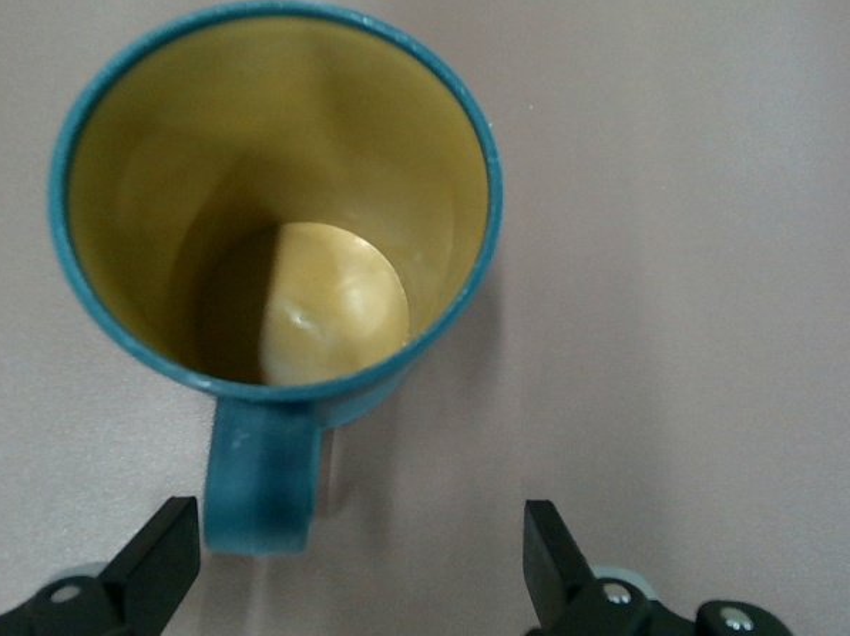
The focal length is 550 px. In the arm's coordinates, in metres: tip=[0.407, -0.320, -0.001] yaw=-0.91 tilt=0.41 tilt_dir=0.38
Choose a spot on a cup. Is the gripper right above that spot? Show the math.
Cup: at (275, 177)
Going straight down, the gripper lands at: (363, 508)
Error right in the picture ≈ -0.028 m
Error up in the picture ≈ 0.094 m
Picture right, in the arm's axes = (cos(yaw), sin(yaw)) = (cos(-0.91), sin(-0.91)) = (0.614, -0.790)
Picture up, in the arm's axes = (-sin(yaw), cos(yaw)) = (0.790, 0.614)
Move = error right · picture right + error up · picture up = -0.028 · (0.614, -0.790) + 0.094 · (0.790, 0.614) = (0.057, 0.080) m
New position = tip + move = (0.407, -0.320) + (0.057, 0.080) = (0.464, -0.240) m
Length of the move = √(0.057² + 0.080²) = 0.098 m
Lined up (within 0.02 m)? 0.098 ≥ 0.02, so no
